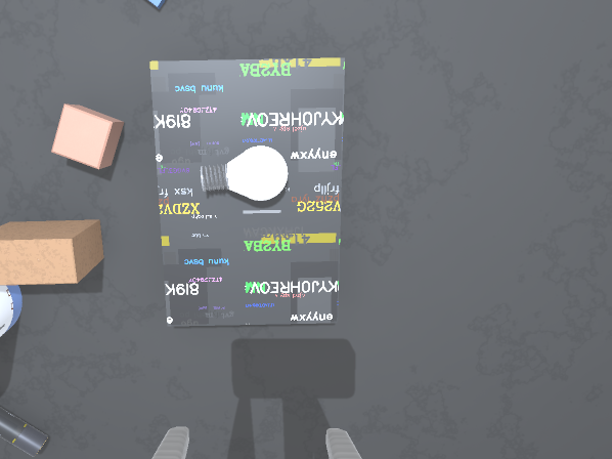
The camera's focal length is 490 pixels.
(1) Is the battery sitting left or right of the fingertips? Tell me briefly.
Solution: left
(2) At what distance from the camera does the block at pixel [87, 136] appear? Measure in cm. A rough figure will do. Answer in a sentence.
Solution: It's 32 cm away.
(3) What's the approach distance from the fingertips to the battery? Measure in cm. A rough figure will do. Tell me briefly.
Solution: 24 cm ahead.
(4) how far left or right do the fingers have to go to be in line with the book
Measure in cm. A rough figure will do. Tell me briefly.
Solution: 2 cm left.
(5) How far does the box at pixel [35, 253] sit to either side of the jaws? Measure in cm. A rough figure will do. Tell me briefly.
Solution: About 14 cm left.
(6) how much do we shift the wrist sideways to center the fingers on the block at pixel [87, 136]
Measure in cm. A rough figure will do. Tell me briefly.
Solution: Should be 11 cm left.
